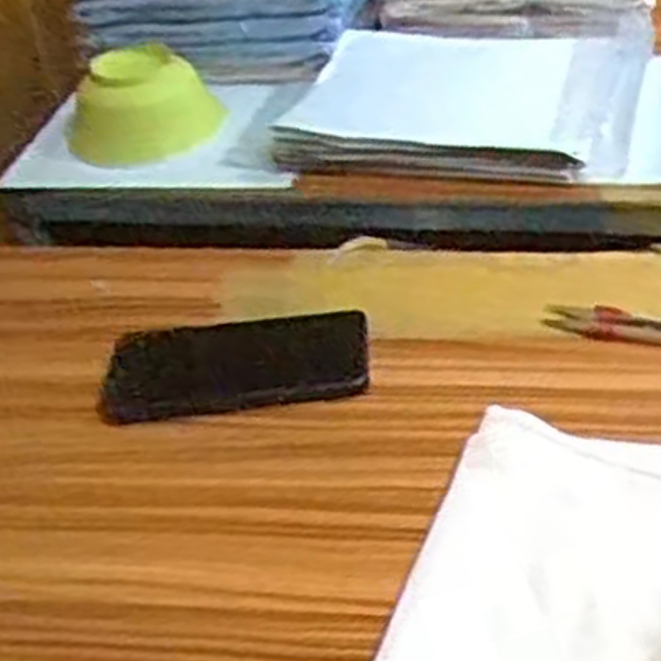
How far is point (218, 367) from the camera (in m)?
0.726
